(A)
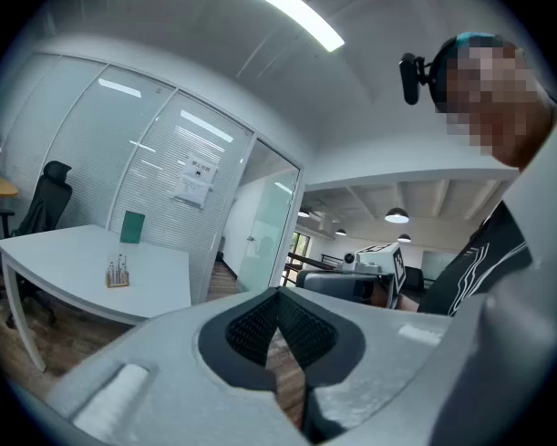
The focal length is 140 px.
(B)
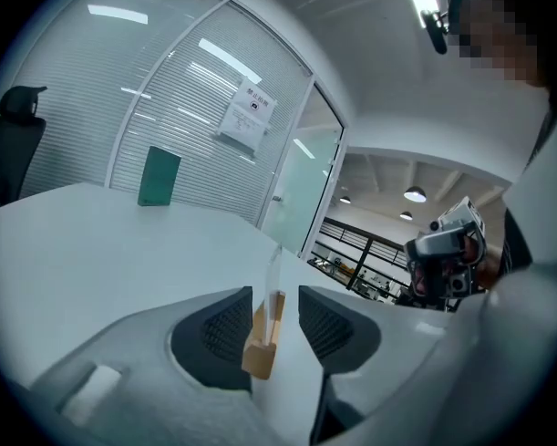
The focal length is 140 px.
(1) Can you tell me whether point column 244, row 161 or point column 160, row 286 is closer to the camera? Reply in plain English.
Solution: In the comparison between point column 244, row 161 and point column 160, row 286, the closer to the camera is point column 160, row 286.
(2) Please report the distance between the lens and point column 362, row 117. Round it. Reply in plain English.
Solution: The photo places point column 362, row 117 at a depth of 1.7 meters.
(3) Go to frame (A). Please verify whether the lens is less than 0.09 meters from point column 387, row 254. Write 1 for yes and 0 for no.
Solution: 0
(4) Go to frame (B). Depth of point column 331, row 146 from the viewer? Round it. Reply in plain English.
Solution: Seen from the camera, point column 331, row 146 lies at a depth of 1.8 meters.
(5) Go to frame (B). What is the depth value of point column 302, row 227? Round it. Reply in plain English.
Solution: Point column 302, row 227 is at a depth of 2.0 meters.
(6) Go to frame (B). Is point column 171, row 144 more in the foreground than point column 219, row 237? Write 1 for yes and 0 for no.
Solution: 0
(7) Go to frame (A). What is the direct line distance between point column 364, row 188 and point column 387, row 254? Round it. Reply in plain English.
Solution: As the crow flies, point column 364, row 188 to point column 387, row 254 is 4.6 meters.
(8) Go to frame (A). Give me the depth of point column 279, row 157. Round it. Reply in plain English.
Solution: From the lens, point column 279, row 157 is about 2.1 meters away.
